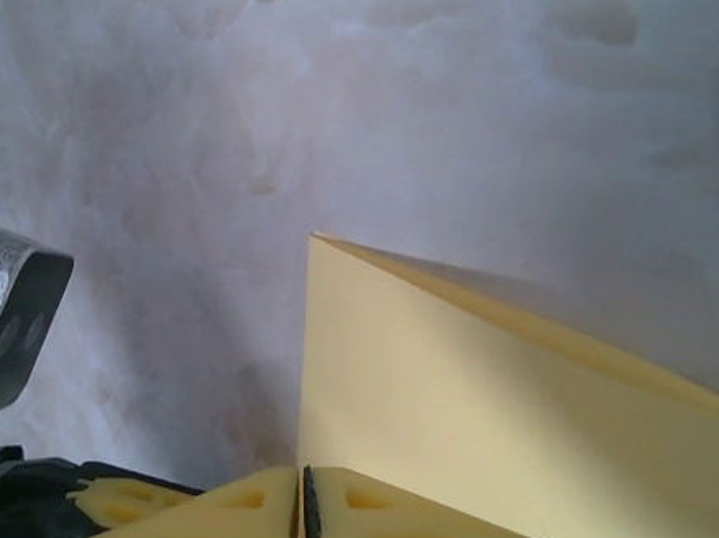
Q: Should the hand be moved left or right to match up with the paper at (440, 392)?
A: right
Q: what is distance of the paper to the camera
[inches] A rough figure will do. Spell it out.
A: five inches
